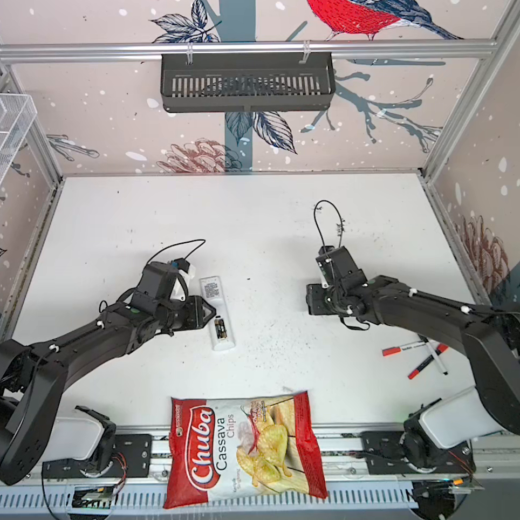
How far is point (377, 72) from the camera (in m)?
1.034
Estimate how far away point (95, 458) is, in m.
0.658
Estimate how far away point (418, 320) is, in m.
0.573
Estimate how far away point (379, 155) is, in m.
1.230
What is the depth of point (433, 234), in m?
1.094
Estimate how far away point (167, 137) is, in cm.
120.8
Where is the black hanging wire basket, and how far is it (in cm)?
(253, 81), 109.3 cm
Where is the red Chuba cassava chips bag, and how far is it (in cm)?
(223, 450), 71.1 cm
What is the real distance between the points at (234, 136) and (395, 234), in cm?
54.6
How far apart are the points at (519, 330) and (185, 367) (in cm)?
62.0
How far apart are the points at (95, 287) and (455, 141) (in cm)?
110.2
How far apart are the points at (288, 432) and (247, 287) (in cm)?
34.2
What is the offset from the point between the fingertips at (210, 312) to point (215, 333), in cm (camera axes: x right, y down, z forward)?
1.2, 4.7, 0.3
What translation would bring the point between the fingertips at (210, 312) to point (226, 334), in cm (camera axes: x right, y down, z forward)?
3.7, 5.0, 0.4
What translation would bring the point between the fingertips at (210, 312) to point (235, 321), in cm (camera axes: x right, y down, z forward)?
5.9, 3.2, 4.3
